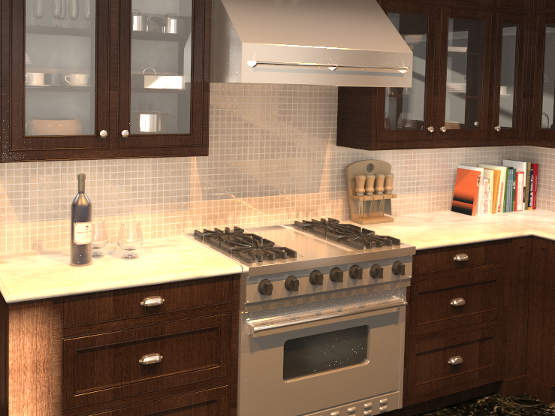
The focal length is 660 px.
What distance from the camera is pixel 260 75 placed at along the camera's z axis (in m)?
2.74

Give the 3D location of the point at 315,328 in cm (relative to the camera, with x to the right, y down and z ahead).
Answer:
(17, 53, 307)

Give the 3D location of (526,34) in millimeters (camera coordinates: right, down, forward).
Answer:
(1500, -1039, 3959)

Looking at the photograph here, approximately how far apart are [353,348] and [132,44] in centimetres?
173

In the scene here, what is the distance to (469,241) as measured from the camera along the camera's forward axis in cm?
349

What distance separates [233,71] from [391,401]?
179 cm

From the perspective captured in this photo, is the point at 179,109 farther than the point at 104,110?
Yes

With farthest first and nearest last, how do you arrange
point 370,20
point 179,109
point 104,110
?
point 370,20 → point 179,109 → point 104,110

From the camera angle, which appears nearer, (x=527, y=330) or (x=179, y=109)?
(x=179, y=109)

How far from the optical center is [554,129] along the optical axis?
12.9ft

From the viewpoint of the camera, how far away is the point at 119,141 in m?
2.78

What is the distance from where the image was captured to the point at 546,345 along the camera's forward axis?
3757 mm

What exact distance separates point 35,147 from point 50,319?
0.68 metres

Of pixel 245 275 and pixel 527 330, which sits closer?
pixel 245 275

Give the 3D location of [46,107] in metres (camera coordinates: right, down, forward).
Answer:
(-0.93, -0.40, 2.60)

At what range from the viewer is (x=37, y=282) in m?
2.49

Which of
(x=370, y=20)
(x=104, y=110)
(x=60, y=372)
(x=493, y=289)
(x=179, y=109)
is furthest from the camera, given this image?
(x=493, y=289)

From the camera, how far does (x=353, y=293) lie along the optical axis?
10.2 feet

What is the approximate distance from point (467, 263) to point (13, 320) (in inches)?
88.5

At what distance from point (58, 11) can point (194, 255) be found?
3.89 feet

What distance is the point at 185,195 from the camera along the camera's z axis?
3306 mm

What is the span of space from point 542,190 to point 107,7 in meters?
3.06

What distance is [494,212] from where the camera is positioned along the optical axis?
420 centimetres
